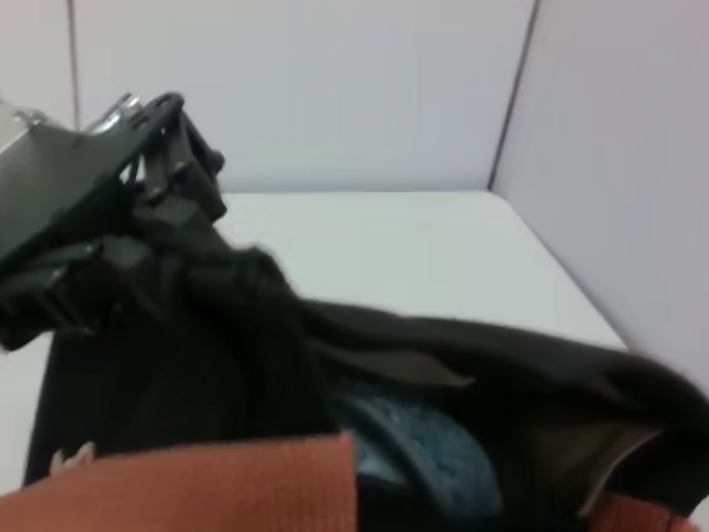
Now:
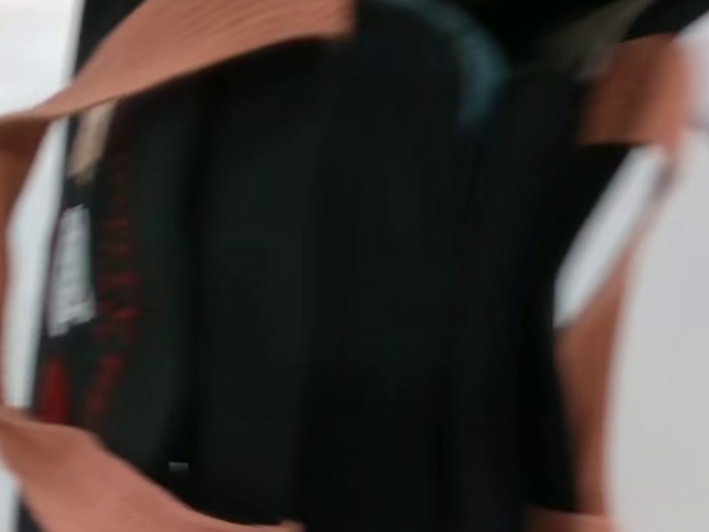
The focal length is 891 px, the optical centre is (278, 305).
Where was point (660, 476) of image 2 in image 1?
out of view
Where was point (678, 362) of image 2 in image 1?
out of view
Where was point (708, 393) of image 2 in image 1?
out of view
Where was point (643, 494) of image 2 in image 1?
out of view
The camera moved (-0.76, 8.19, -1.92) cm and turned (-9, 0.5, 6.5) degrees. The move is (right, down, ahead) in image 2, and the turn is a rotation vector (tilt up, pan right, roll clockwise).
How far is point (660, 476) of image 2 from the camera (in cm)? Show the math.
In image 1: out of view, so can't triangulate
Estimated depth ≈ 43.1 cm
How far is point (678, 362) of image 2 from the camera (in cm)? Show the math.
In image 1: out of view, so can't triangulate
Estimated depth ≈ 48.2 cm
